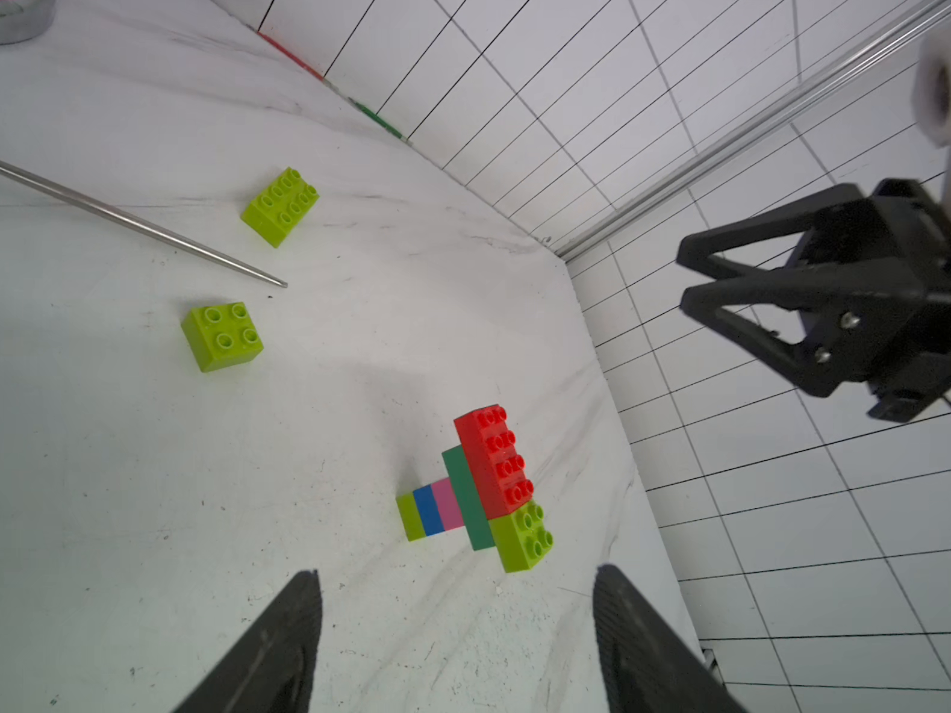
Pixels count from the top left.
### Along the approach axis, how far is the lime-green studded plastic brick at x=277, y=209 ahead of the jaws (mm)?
268mm

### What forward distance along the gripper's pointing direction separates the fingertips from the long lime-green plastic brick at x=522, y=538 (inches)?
4.5in

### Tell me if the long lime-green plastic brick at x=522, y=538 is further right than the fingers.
Yes

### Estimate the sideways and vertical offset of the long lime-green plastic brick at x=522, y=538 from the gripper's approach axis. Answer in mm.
46mm to the right and 120mm down

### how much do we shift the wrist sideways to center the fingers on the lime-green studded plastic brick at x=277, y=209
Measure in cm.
13.3cm to the left

